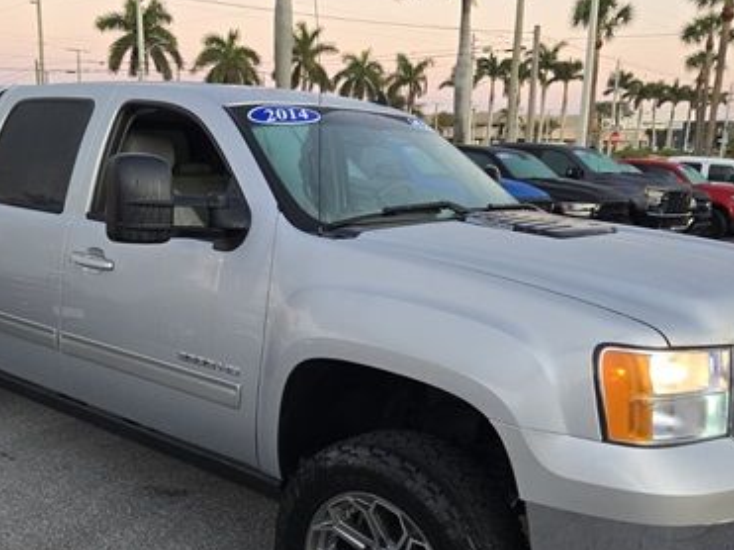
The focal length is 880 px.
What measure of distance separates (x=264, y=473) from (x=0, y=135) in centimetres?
221

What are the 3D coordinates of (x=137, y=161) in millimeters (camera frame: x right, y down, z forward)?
(-745, -369, 2825)

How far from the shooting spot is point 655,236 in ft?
11.1

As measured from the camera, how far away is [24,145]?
398 cm

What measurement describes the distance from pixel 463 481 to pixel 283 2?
1956 centimetres

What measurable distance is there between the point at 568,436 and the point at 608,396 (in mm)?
137

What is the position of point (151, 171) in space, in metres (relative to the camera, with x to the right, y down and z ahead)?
(-0.70, -0.34, 2.82)

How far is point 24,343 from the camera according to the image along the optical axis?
384 centimetres

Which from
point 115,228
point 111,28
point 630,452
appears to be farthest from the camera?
point 111,28

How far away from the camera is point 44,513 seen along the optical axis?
3759 millimetres

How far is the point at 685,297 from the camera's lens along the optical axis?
2.42m

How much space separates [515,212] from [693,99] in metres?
82.3

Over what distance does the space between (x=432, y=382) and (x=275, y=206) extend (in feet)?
3.01

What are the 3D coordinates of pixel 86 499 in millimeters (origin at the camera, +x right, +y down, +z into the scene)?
(-1296, 1035, 3925)

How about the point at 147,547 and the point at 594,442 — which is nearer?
the point at 594,442

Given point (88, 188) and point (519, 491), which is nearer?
point (519, 491)

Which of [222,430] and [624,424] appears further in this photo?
[222,430]

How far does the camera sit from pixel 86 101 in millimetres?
3794

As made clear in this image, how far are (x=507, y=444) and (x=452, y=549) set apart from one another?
1.07 ft

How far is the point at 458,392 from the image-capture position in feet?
7.79

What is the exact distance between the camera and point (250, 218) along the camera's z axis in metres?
3.01

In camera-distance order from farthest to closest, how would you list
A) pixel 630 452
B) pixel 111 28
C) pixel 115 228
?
pixel 111 28 > pixel 115 228 > pixel 630 452

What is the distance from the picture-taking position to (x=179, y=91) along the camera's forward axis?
3.52 metres
